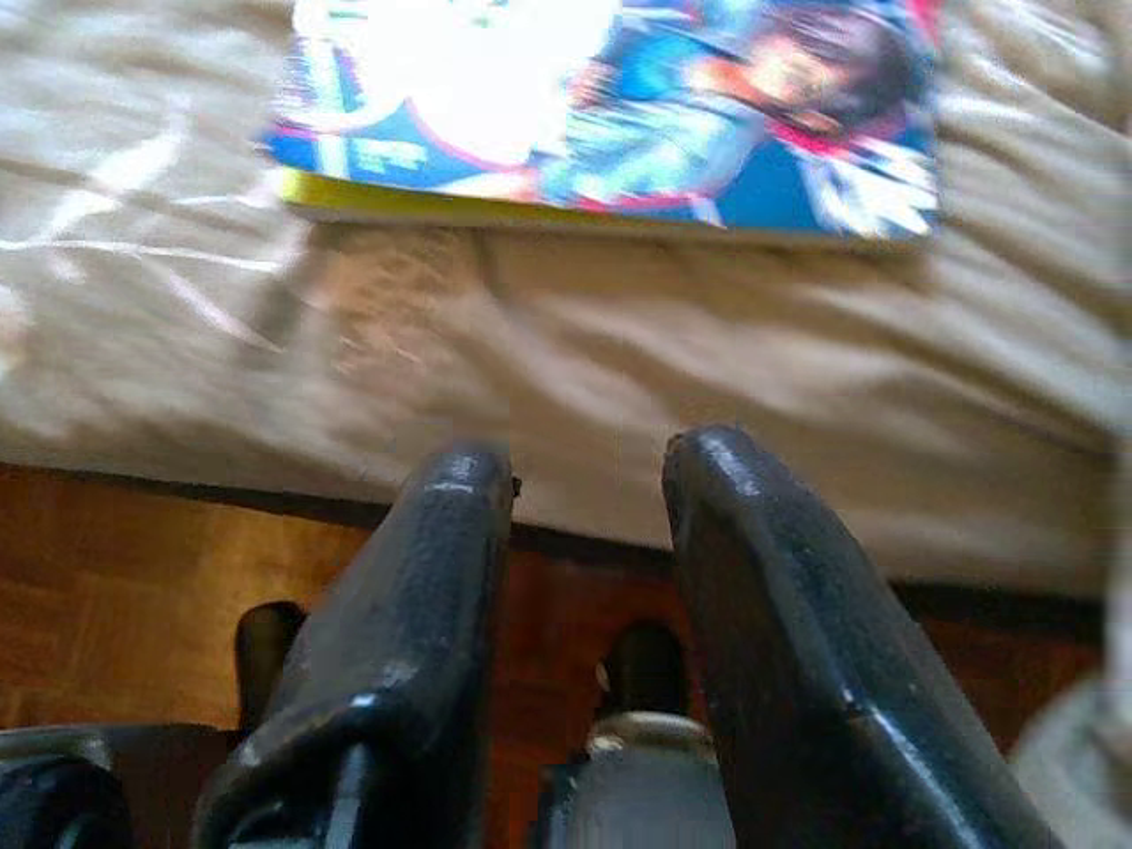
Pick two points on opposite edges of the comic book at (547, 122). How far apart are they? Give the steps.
Real size ≈ 22.1 cm
Opposite edges: (271, 122), (934, 122)
Apparent size = 934 − 271 = 663 px
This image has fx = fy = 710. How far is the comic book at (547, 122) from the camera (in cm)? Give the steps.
Distance from the camera = focal length × real size / apparent size = 710 × 22.1 / 663 = 23.7 cm
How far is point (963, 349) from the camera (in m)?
0.220
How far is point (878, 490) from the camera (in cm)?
23.8
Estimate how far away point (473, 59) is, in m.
0.244
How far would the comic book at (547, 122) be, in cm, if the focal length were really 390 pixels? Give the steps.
Distance from the camera = focal length × real size / apparent size = 390 × 22.1 / 663 = 13.0 cm
